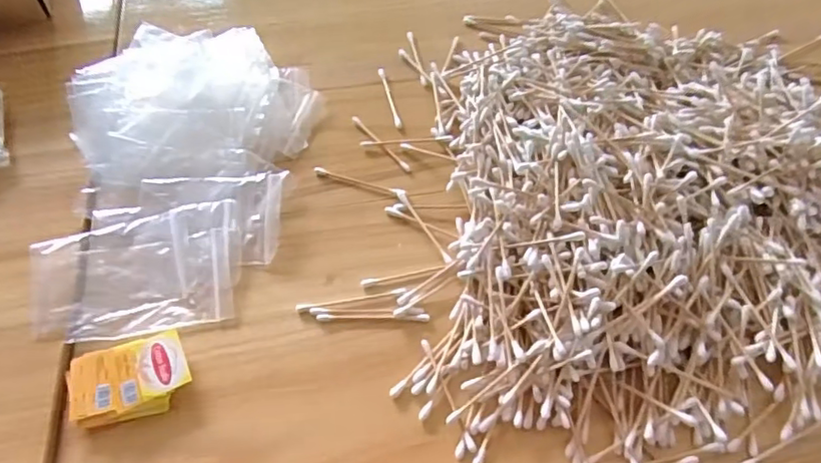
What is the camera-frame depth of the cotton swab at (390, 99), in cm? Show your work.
Edges: (379, 68), (400, 130)
Actual size across the line of sight ≈ 5.4 cm
Apparent size = √((400 - 379)² + (130 - 68)²) = 65 px
Focal length ≈ 590 px
Depth = focal length · actual size / apparent size = 590 · 5.4 / 65 = 49.0 cm
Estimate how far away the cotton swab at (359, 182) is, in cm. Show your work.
Edges: (313, 168), (404, 193)
Actual size across the line of sight ≈ 6.9 cm
Apparent size = √((404 - 313)² + (193 - 168)²) = 94 px
Depth = focal length · actual size / apparent size = 590 · 6.9 / 94 = 43.3 cm
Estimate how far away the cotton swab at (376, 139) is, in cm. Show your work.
Edges: (352, 117), (410, 172)
Actual size across the line of sight ≈ 6.2 cm
Apparent size = √((410 - 352)² + (172 - 117)²) = 80 px
Depth = focal length · actual size / apparent size = 590 · 6.2 / 80 = 45.7 cm
